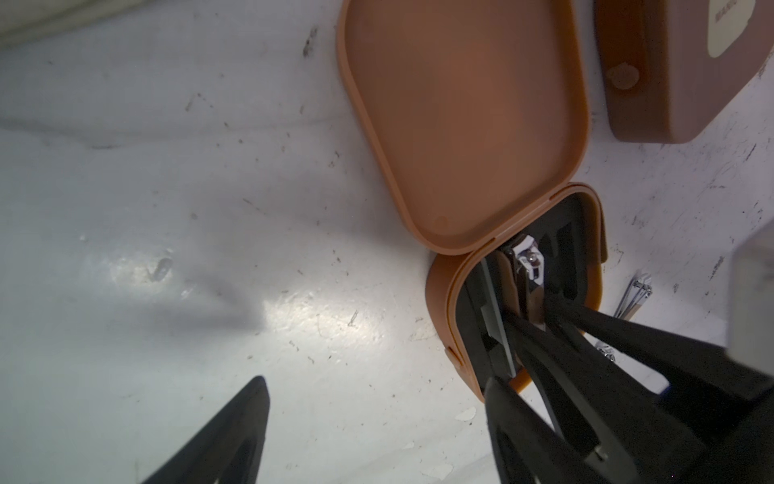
Horizontal alignment with the brown case at x=463, y=74 requires moving which way, left or right? The brown case at x=463, y=74? right.
How much does the wrist need to advance for the fingertips to be even with the brown case at x=463, y=74? The brown case at x=463, y=74: 6.7 centimetres.
vertical offset, wrist-cam image, gripper line to the brown case at x=463, y=74 Approximately 9.4 centimetres up.
